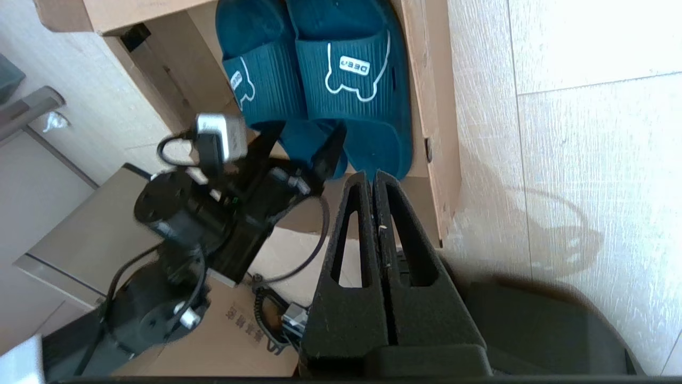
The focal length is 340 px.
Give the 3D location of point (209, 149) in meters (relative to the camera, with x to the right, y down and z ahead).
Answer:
(-0.124, -0.041, 0.316)

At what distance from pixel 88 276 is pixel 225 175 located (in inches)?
24.18

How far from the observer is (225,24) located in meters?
0.421

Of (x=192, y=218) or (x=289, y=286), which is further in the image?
(x=289, y=286)

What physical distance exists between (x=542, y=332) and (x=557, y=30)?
0.389 m

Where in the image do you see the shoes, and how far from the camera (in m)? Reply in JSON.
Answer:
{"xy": [347, 70], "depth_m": 0.366}

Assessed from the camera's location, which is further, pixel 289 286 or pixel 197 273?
pixel 289 286

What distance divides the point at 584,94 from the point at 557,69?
0.129 ft

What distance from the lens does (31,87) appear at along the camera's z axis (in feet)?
2.677

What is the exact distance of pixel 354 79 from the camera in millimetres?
368

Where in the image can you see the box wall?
[427, 107]

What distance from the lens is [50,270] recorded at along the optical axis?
0.709 metres

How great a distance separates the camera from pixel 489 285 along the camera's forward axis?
55.9 centimetres

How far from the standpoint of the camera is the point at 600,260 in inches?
19.05

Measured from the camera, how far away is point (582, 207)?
0.436m

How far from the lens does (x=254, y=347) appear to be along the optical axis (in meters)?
1.101

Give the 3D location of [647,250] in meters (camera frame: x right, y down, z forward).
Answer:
(0.396, 0.075, 0.443)

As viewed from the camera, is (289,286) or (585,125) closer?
(585,125)

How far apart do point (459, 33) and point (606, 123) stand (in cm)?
18.0
